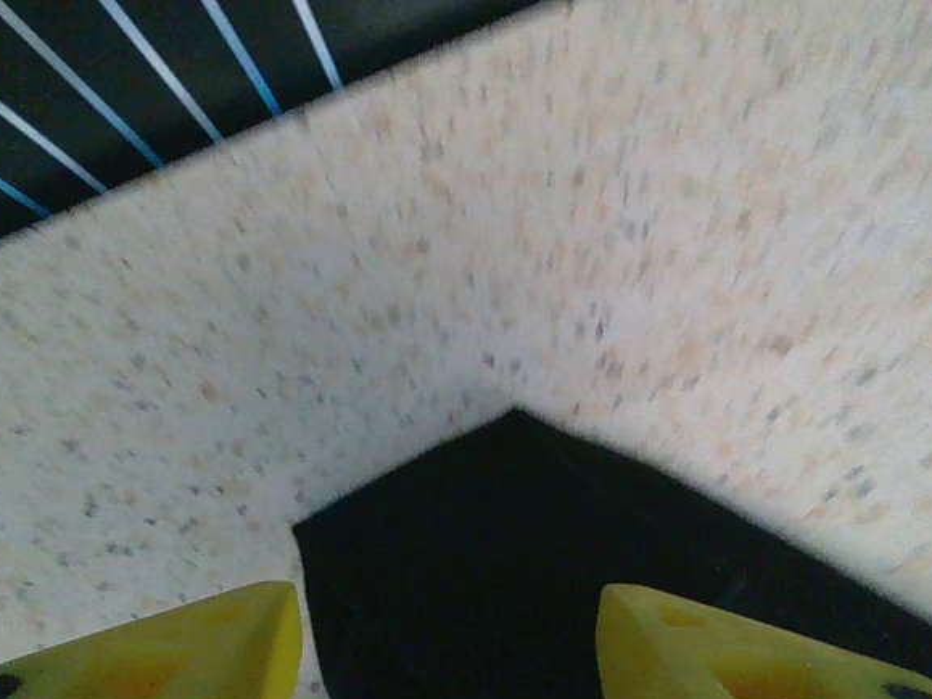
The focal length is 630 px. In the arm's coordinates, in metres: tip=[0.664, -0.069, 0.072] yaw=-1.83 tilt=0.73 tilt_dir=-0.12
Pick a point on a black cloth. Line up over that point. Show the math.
Black cloth: at (456, 575)
Going straight down, the gripper lands at: (465, 600)
Gap right in the image ≈ -0.002 m
Gap up in the image ≈ 0.005 m
Image right, in the arm's axes = (cos(yaw), sin(yaw)) = (cos(-1.83), sin(-1.83)) = (-0.256, -0.967)
Image up, in the arm's axes = (-sin(yaw), cos(yaw)) = (0.967, -0.256)
Move = gap right × image right + gap up × image up = -0.002 × (-0.256, -0.967) + 0.005 × (0.967, -0.256) = (0.005, 0.001) m
Target = tip + move = (0.664, -0.069) + (0.005, 0.001) = (0.669, -0.068) m
Length of the move = √(0.005² + 0.001²) = 0.005 m
Lined up before moving (within 0.02 m)? 0.005 < 0.02, so yes
